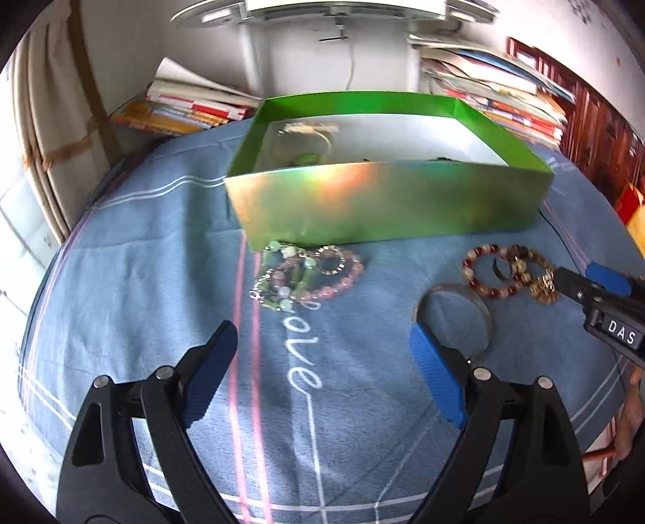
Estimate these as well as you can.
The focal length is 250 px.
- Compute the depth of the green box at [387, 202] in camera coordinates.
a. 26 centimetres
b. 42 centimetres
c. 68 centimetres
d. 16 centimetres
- d
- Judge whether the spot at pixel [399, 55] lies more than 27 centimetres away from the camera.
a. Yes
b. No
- a
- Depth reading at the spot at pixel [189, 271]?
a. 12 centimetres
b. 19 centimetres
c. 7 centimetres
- b
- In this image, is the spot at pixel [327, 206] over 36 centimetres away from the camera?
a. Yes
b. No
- b
